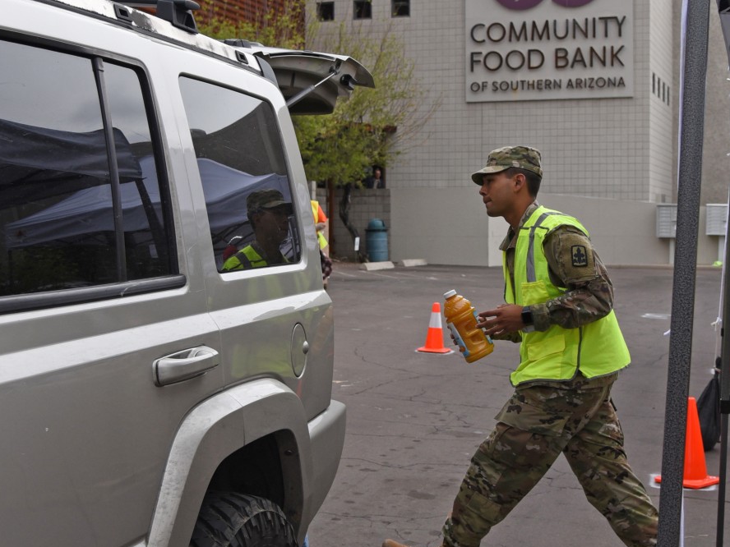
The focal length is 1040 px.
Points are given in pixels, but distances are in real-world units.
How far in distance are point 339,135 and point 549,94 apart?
297 inches

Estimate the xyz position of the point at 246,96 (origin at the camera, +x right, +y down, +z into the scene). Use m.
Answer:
(-0.41, -0.61, 3.59)

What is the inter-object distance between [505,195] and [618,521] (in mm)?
1354

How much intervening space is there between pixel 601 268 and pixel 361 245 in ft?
80.2

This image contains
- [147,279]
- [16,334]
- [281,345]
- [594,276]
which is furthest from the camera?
[594,276]

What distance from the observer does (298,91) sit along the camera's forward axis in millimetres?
4722

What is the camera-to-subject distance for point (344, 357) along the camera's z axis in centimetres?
1140

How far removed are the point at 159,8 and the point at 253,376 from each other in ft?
4.02

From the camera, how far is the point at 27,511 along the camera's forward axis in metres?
2.16

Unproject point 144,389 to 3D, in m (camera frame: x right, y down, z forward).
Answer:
(-0.54, 0.28, 2.56)

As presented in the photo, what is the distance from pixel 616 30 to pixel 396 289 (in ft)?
41.5

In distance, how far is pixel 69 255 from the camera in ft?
8.07

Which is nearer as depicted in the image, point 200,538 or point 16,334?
point 16,334

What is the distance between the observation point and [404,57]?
2957 cm

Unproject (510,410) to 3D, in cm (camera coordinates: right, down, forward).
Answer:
(57, 54, 409)

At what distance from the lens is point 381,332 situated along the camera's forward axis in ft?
44.6

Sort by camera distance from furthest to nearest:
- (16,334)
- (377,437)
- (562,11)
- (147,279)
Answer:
(562,11) > (377,437) > (147,279) > (16,334)

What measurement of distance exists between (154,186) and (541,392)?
6.13ft

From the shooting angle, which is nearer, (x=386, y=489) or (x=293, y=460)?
(x=293, y=460)

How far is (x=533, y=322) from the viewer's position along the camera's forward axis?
3.99 m

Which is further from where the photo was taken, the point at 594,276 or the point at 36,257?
the point at 594,276

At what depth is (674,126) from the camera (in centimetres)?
3560

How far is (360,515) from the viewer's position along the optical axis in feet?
18.7
